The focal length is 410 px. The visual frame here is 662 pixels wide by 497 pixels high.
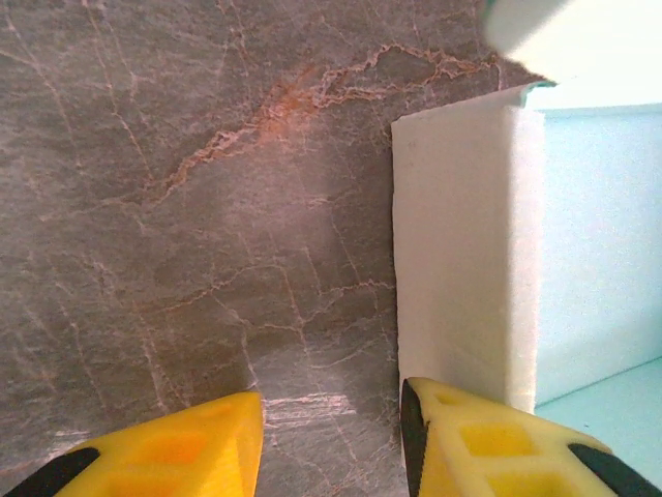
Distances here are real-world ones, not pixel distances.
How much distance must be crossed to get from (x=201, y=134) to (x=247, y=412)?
0.189ft

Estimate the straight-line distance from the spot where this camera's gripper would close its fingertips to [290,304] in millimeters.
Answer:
24

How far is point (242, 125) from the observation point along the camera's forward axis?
0.087 m

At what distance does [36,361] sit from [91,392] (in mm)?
13

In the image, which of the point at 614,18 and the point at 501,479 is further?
the point at 614,18

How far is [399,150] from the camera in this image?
0.098 meters

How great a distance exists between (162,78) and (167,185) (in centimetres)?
2.1

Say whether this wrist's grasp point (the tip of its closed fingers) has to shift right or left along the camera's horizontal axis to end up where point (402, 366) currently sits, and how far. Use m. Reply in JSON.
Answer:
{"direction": "right", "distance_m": 0.021}

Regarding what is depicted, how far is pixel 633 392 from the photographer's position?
152mm

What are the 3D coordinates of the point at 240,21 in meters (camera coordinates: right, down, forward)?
(-0.018, -0.047, 0.083)

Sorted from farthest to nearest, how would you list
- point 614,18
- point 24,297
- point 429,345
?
1. point 614,18
2. point 429,345
3. point 24,297

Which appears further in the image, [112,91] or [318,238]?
[318,238]

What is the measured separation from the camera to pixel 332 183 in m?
0.098

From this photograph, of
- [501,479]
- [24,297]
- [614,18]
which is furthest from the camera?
[614,18]

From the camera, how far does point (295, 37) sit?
88 mm

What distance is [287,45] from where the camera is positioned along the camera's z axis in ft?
0.286

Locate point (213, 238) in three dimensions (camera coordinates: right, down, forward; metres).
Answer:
(-0.025, -0.002, 0.090)

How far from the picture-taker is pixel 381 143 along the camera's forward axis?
0.101 metres

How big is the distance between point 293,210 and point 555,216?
8.6cm

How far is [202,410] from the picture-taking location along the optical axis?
7.9 centimetres

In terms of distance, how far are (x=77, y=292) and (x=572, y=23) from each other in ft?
0.477

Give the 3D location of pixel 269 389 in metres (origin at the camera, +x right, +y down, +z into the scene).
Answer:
(-0.014, 0.036, 0.104)

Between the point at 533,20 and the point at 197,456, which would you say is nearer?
the point at 197,456

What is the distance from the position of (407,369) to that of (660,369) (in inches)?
4.94

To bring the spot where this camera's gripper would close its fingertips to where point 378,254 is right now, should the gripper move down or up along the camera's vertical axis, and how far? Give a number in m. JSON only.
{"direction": "up", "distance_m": 0.033}

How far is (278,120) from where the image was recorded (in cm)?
9.0

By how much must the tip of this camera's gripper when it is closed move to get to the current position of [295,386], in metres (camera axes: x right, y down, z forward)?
(-0.009, 0.001, 0.013)
